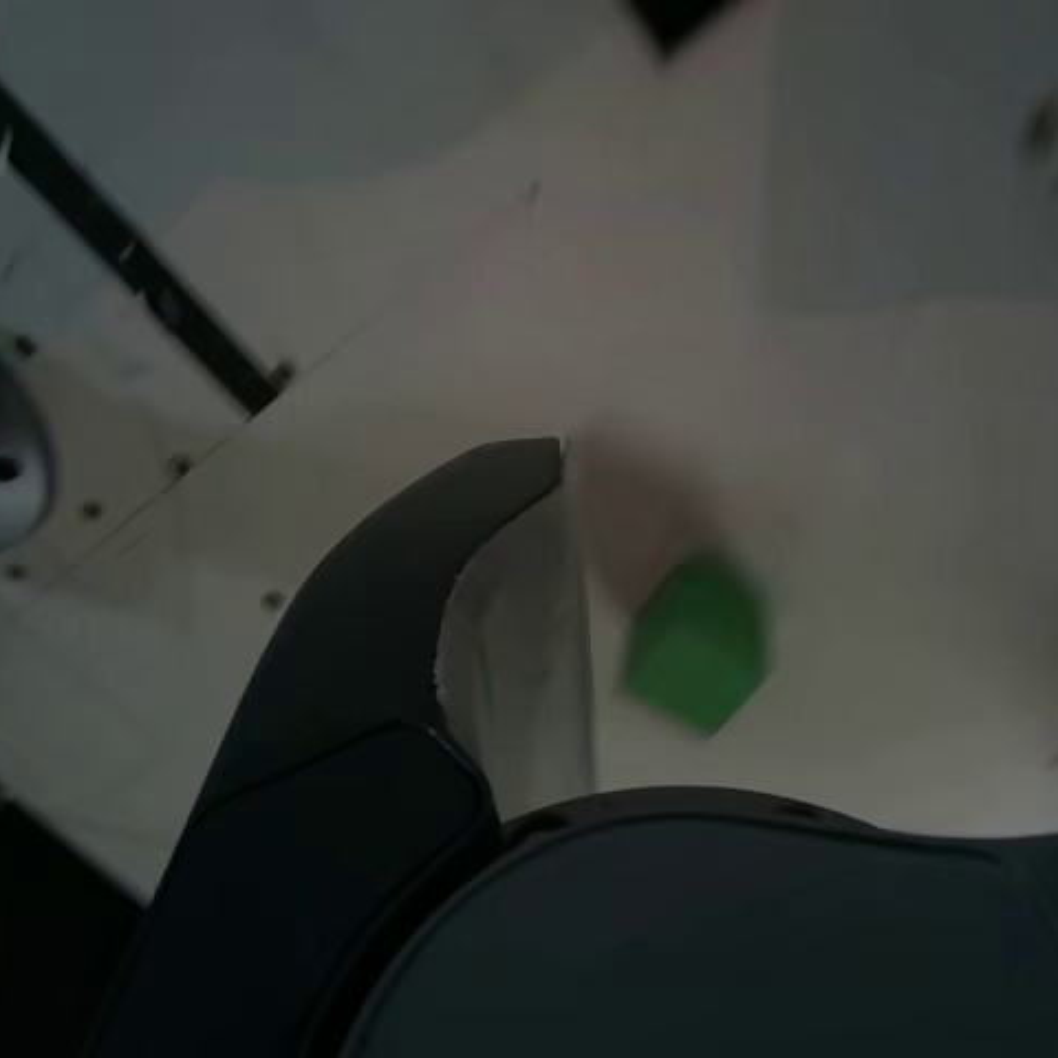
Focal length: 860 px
1. Would you mind estimating how wide the green cube @ column 697, row 651 is? Use a full sentence.
In reality, the green cube @ column 697, row 651 is 51 mm wide.
